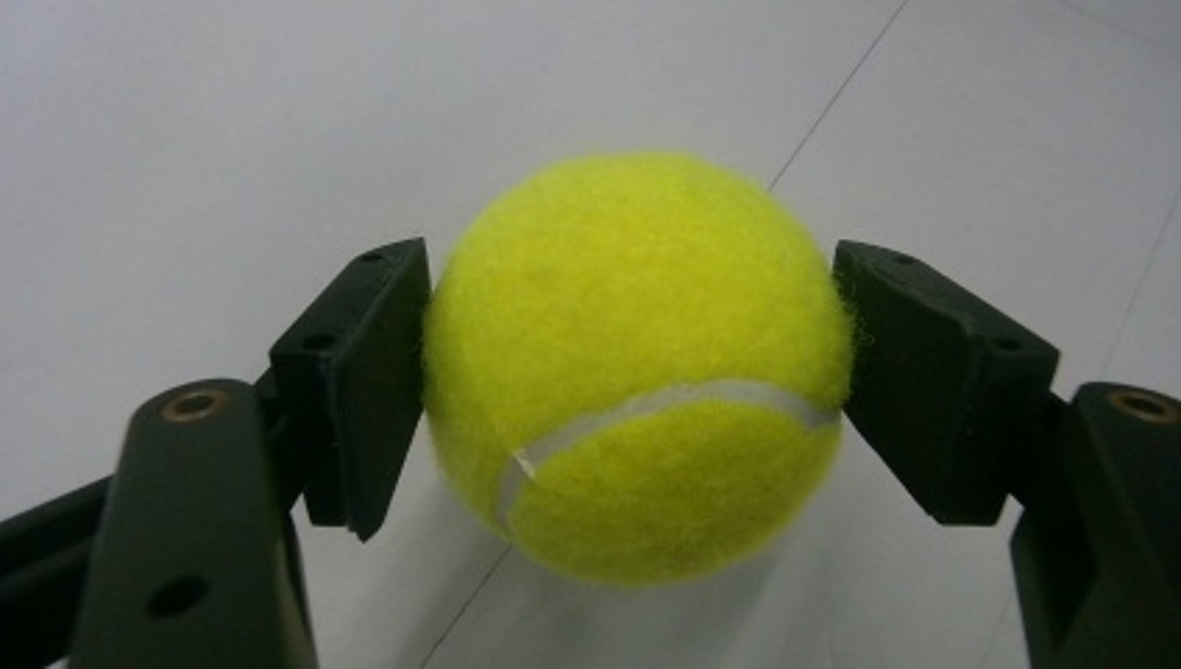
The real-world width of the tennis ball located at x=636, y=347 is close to 2.6 in.
